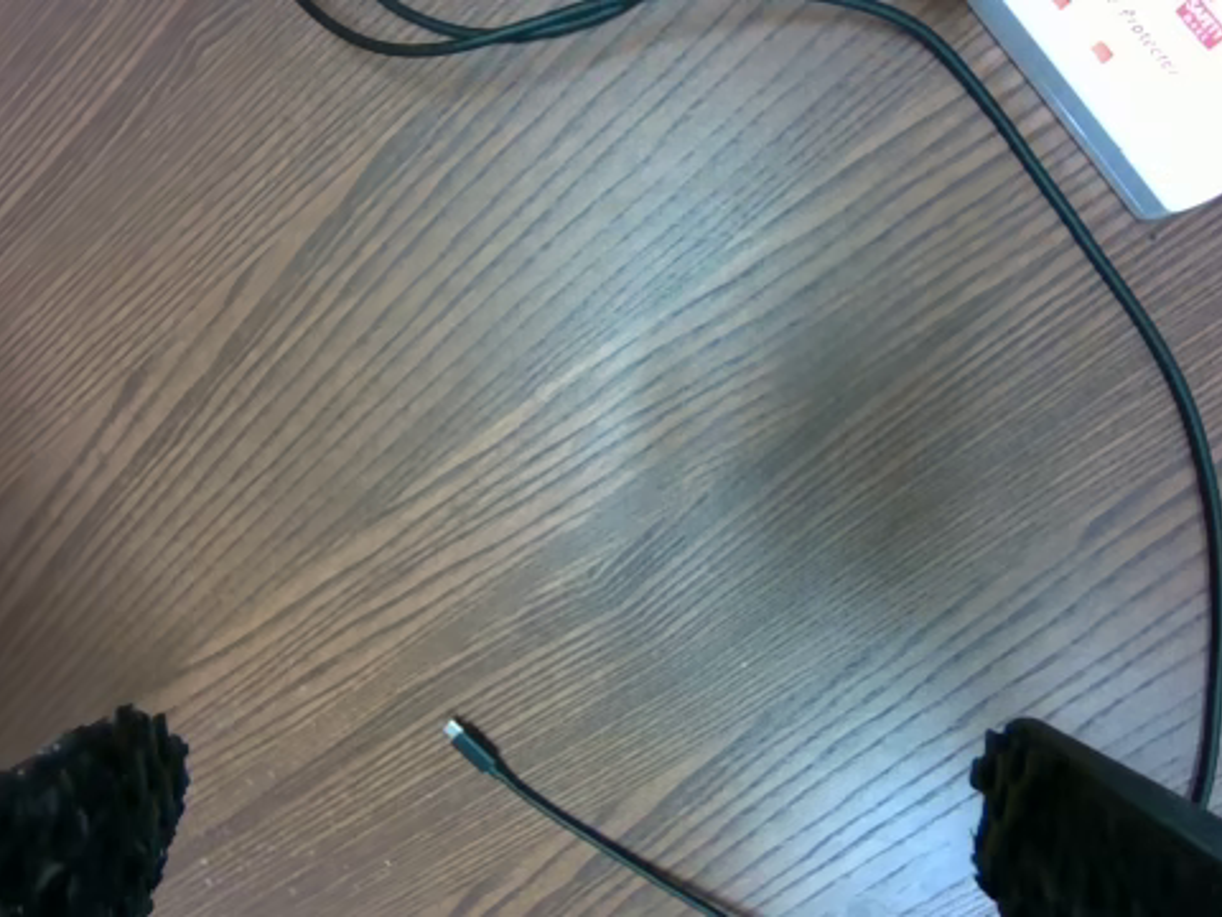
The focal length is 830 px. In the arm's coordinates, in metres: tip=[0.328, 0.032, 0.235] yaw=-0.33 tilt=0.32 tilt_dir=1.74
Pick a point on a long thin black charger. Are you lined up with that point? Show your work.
Long thin black charger: pixel (467, 42)
Where the gripper would land: (693, 455)
Error right in the picture ≈ -0.092 m
Error up in the picture ≈ 0.163 m
Picture right, in the arm's axes = (cos(yaw), sin(yaw)) = (cos(-0.33), sin(-0.33)) = (0.946, -0.324)
Picture up, in the arm's axes = (-sin(yaw), cos(yaw)) = (0.324, 0.946)
Move = error right · picture right + error up · picture up = -0.092 · (0.946, -0.324) + 0.163 · (0.324, 0.946) = (-0.034, 0.184) m
Target = tip + move = (0.328, 0.032) + (-0.034, 0.184) = (0.294, 0.216) m
Length of the move = √((-0.034)² + 0.184²) = 0.187 m
Lined up (within 0.02 m)? 0.187 ≥ 0.02, so no
